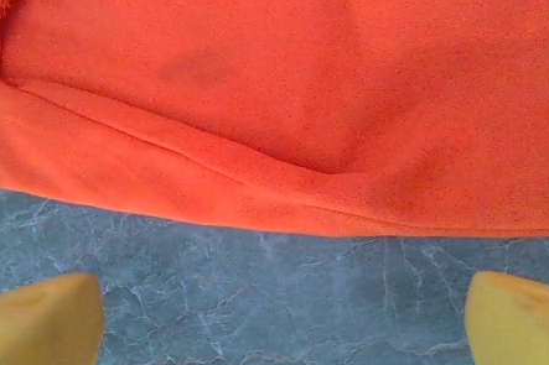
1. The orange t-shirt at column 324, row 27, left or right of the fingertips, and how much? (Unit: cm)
1.7 cm to the right
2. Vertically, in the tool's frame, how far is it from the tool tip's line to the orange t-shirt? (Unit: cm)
1.8 cm up
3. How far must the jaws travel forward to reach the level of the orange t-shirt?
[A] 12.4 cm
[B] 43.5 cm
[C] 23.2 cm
A
